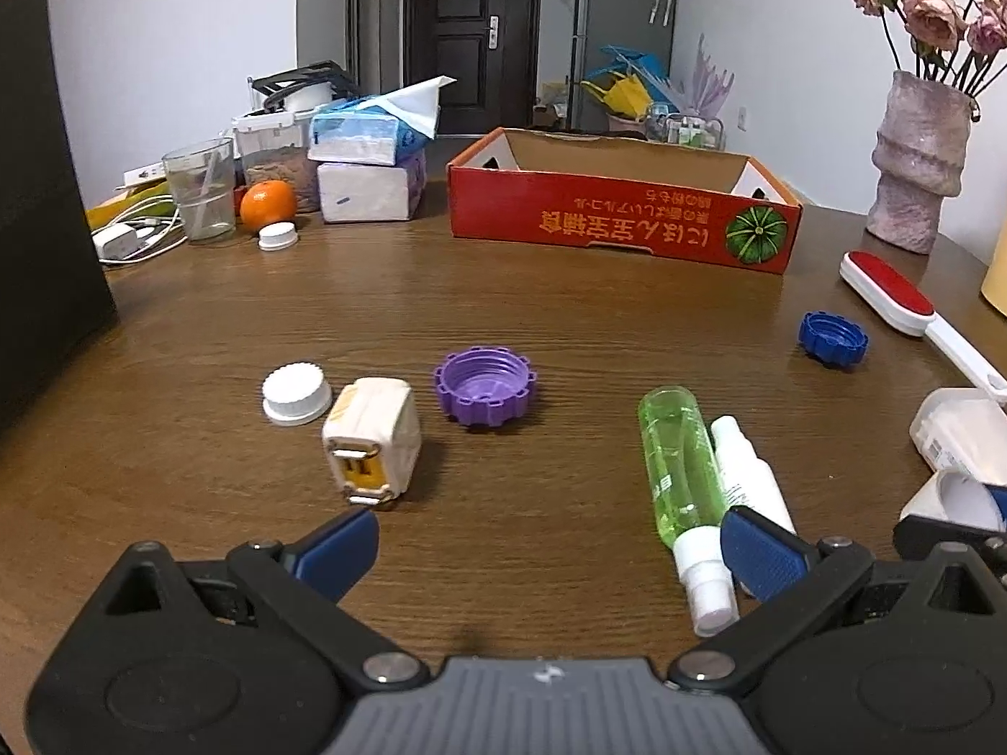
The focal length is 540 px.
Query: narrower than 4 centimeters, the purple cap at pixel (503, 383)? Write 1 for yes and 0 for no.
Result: 0
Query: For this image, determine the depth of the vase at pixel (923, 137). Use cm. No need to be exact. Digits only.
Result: 52
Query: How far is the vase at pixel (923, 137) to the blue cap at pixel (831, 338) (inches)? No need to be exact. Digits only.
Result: 16
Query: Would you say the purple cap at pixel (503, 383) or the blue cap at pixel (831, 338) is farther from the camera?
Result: blue cap
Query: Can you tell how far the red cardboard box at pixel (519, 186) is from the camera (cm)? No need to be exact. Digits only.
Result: 47
